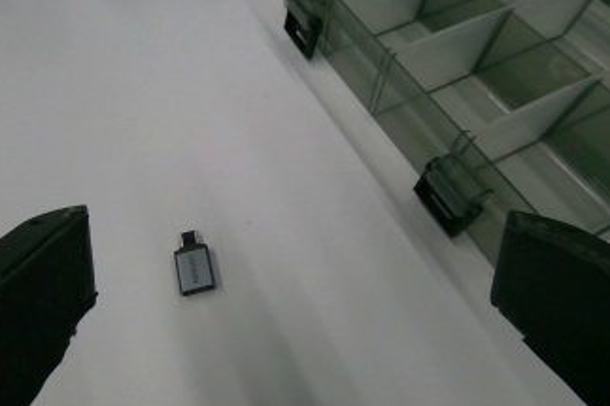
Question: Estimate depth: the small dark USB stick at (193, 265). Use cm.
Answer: 16.8 cm

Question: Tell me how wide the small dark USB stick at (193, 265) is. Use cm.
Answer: 1.3 cm

